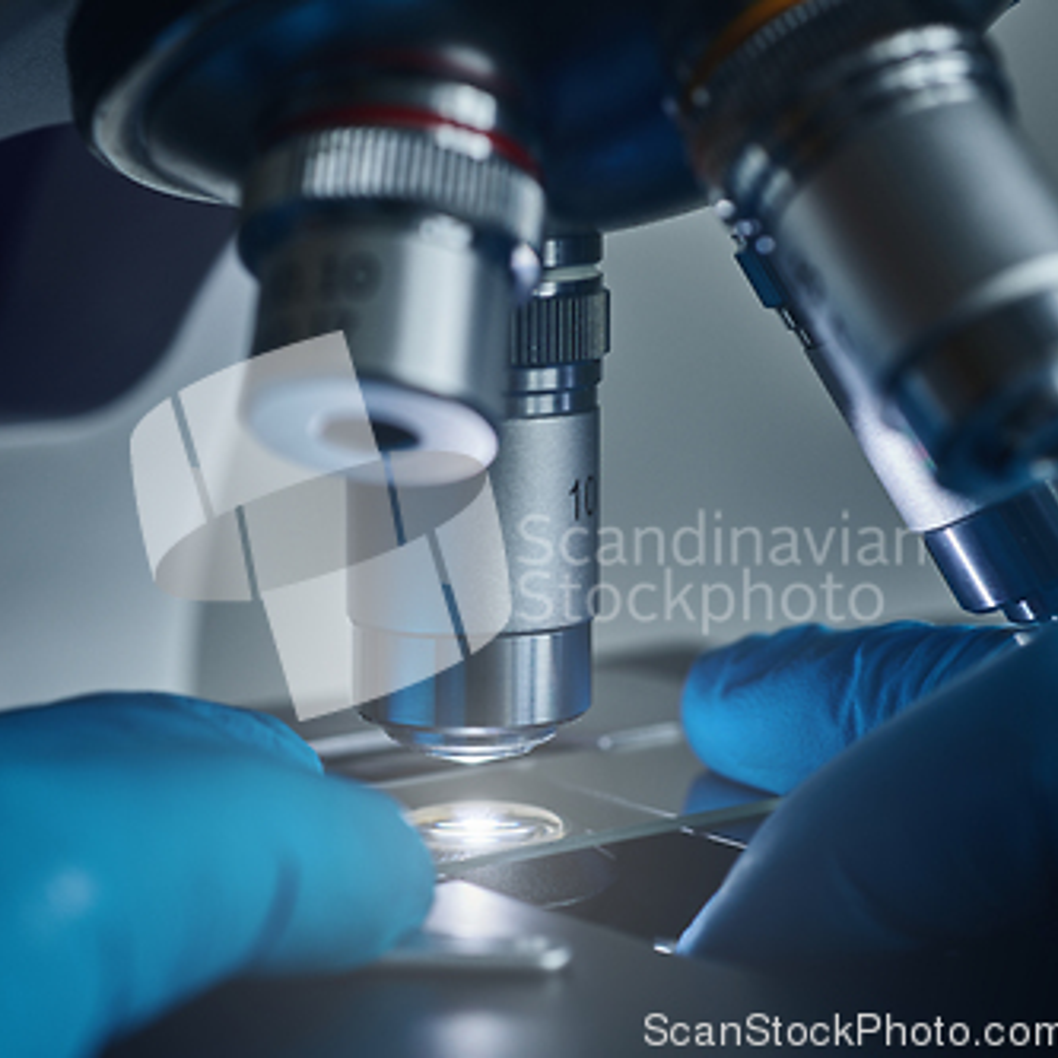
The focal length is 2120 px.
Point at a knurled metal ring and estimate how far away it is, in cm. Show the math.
Pixel: (398, 176)
Opposite edges: (258, 160), (544, 198)
Span in pixels = sqrt((544 - 258)^2 + (198 - 160)^2) = 289 px
True span ≈ 2.1 cm
Distance from the camera = focal length * true span / span in pixels = 2120 * 2.1 / 289 = 15.4 cm
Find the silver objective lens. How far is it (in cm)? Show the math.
Pixel: (532, 538)
Opposite edges: (481, 760), (595, 239)
Span in pixels = sqrt((595 - 481)^2 + (760 - 239)^2) = 533 px
True span ≈ 4.9 cm
Distance from the camera = focal length * true span / span in pixels = 2120 * 4.9 / 533 = 19.5 cm
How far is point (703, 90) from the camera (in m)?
0.154
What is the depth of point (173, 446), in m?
0.267
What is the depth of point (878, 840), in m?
0.200
